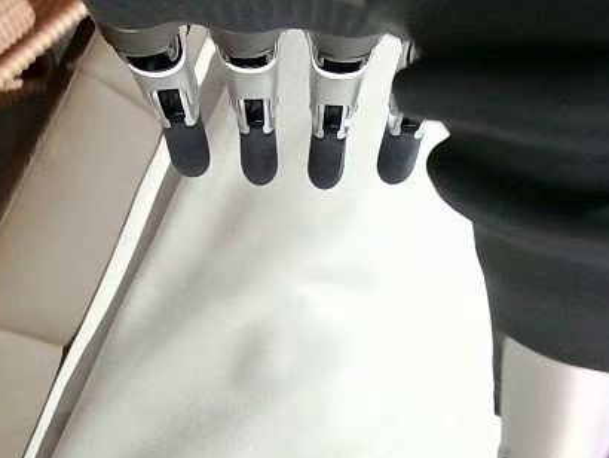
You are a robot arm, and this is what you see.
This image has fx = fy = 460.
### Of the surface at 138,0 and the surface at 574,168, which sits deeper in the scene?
The surface at 138,0

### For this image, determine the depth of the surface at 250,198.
0.364 m

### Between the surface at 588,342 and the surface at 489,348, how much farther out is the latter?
0.405 m

